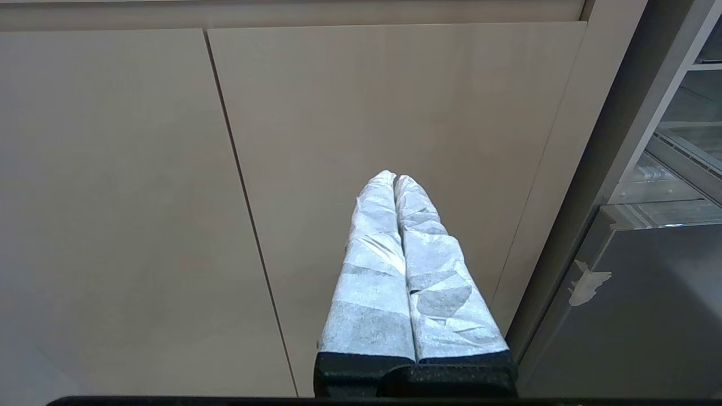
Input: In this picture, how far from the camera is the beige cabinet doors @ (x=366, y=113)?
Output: Approximately 42.3 cm.
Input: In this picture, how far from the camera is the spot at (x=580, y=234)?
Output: Approximately 56.8 cm.
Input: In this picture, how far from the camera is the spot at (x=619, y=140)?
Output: Approximately 47.5 cm.
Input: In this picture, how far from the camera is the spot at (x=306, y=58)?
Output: Approximately 37.9 cm.
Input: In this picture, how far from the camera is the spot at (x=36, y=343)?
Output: Approximately 67.8 cm.
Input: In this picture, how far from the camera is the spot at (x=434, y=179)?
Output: Approximately 49.2 cm.
